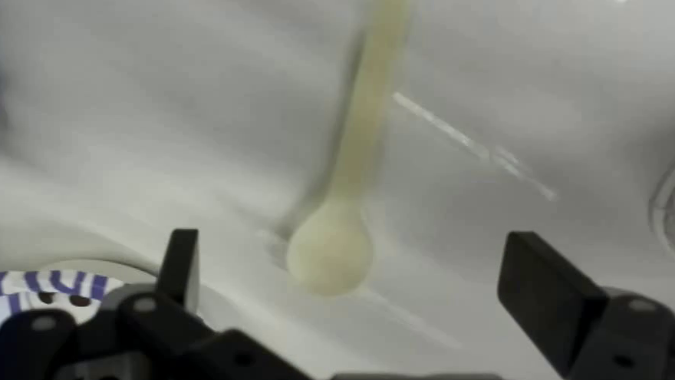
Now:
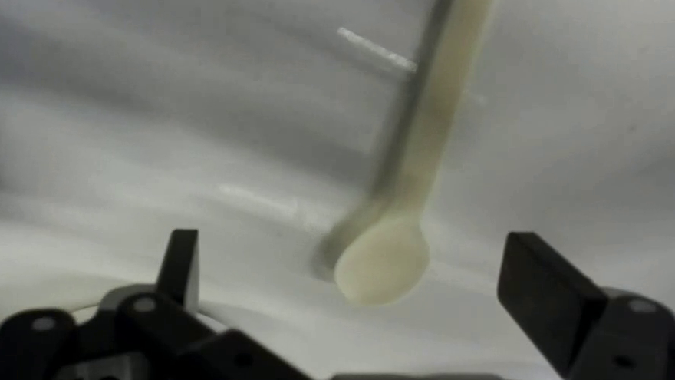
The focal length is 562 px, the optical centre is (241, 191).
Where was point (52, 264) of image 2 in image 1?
[44, 210]
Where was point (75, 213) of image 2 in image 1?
[65, 160]
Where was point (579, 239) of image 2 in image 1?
hidden
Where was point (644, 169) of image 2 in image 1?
[570, 194]
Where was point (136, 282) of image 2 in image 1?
[113, 242]
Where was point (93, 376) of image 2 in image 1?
on the gripper
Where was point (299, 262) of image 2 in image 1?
[254, 246]
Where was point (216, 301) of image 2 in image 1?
hidden
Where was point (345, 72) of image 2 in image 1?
[288, 55]
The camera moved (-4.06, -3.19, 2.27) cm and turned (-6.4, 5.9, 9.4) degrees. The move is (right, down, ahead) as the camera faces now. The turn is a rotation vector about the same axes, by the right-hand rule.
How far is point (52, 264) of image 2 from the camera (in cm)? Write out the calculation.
In image 1: (44, 210)
Lens distortion: small
With the camera's turn undone = (44, 210) rotated by (6.4, -5.9, -9.4) degrees = (-22, 185)
Shift in y = 185 - 264 = -79 px
Pixels from centre = 185 - 191 = -6 px
Depth = (focal length × move down - pixels from centre × move ahead) / shift = (562 × (-3.19) - (-6) × 2.27) / (-79) = (-1792.78 - (-13.62)) / (-79) = -1779.16 / (-79) = 22.5 cm
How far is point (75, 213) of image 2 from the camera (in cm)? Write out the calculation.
In image 1: (65, 160)
Lens distortion: small
With the camera's turn undone = (65, 160) rotated by (6.4, -5.9, -9.4) degrees = (-11, 130)
Shift in x = -11 - 75 = -86 px
Pixels from centre = -11 - 241 = -252 px
Depth = (focal length × move right - pixels from centre × move ahead) / shift = (562 × (-4.06) - (-252) × 2.27) / (-86) = (-2281.72 - (-572.04)) / (-86) = -1709.68 / (-86) = 19.9 cm
